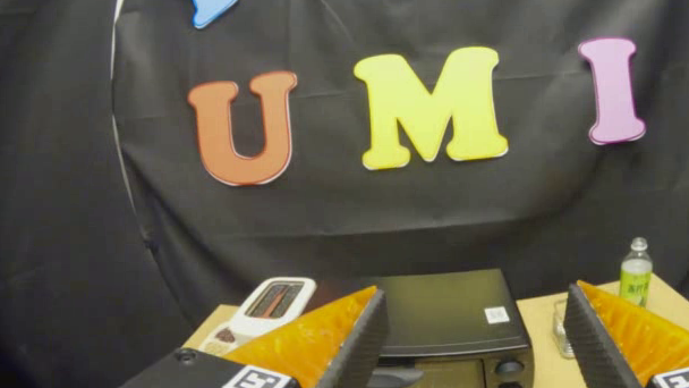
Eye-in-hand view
Calculate the distance from the green bottle near (x=638, y=275) to the white toaster near (x=273, y=306).

670 millimeters

Checking: how far is the surface at (x=448, y=286) from the toaster oven near (x=452, y=342)?

154 millimeters

Let me know the depth of the toaster oven near (x=452, y=342).

427 millimeters

Can you tell how far the green bottle near (x=638, y=275) is from the camera?

488 millimeters

What distance separates the white toaster near (x=273, y=306) from the camera?

639 millimeters

